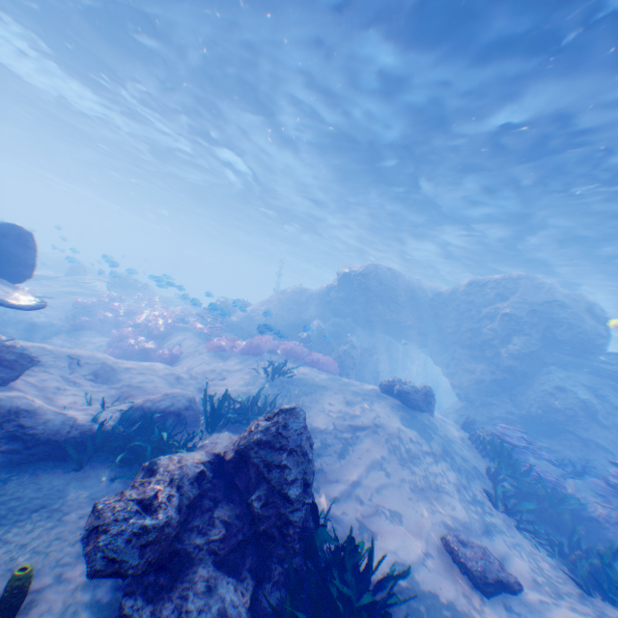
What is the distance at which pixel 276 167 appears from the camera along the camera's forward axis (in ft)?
64.5

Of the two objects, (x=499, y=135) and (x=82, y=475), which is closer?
(x=82, y=475)

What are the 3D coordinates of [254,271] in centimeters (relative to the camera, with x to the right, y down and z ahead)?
(-1235, -841, 6994)

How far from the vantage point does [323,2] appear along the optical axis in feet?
29.8

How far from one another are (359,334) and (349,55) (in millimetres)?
13384

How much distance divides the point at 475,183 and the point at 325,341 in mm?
10884

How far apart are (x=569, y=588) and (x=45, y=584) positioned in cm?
849

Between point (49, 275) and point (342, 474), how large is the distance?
24.8m

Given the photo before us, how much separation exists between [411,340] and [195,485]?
1759 cm

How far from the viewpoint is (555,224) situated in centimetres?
1573

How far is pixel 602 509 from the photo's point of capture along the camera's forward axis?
8.30 metres

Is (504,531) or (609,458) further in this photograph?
(609,458)

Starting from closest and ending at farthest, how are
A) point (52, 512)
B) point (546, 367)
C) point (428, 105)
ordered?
point (52, 512) < point (428, 105) < point (546, 367)

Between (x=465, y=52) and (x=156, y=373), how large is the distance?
13302mm

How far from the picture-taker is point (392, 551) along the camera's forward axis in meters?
5.48

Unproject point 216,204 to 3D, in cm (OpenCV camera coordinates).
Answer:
(-929, -1055, 3112)

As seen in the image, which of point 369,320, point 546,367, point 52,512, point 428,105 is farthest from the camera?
point 369,320

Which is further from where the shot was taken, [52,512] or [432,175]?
[432,175]

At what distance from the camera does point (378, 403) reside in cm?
1020

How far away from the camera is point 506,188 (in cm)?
1434

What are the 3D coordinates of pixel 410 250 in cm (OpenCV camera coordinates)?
(849, -487, 2577)

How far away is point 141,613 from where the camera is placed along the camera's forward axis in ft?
9.84

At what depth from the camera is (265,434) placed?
14.2ft
